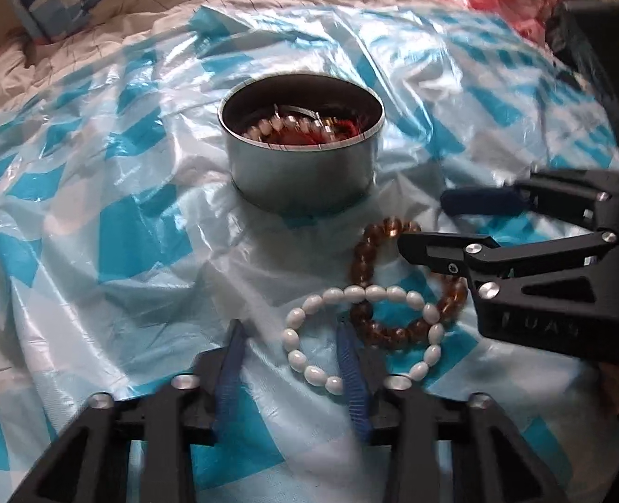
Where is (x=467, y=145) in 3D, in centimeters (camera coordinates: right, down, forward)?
(12.5, -8.3, 19.0)

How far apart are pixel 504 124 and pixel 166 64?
39.0 cm

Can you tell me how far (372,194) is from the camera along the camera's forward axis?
0.563 ft

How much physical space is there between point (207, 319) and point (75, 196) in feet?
0.485

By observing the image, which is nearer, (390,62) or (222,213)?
(222,213)

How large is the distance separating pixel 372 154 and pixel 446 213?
5.9 centimetres

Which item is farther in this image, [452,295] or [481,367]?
[452,295]

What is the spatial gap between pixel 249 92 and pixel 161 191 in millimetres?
87

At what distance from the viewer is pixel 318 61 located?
25.9 centimetres

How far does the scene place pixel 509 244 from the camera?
151mm

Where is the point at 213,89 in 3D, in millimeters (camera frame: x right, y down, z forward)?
(-89, -157, 234)

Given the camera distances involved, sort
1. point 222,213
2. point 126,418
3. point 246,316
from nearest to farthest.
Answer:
point 126,418
point 246,316
point 222,213

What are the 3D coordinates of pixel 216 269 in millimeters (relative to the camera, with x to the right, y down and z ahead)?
(-44, 9, 130)

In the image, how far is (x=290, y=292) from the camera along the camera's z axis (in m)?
0.136

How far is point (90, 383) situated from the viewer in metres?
0.090

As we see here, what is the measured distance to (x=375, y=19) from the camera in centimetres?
36.8

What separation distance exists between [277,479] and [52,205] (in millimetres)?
232

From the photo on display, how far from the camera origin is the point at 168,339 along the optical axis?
0.116m

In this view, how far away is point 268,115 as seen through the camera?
0.587 feet

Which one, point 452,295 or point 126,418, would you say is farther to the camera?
point 452,295

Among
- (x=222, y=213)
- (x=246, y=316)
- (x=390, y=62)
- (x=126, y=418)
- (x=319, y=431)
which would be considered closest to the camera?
(x=126, y=418)

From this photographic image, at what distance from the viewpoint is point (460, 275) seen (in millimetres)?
114

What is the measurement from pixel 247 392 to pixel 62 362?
0.292 ft
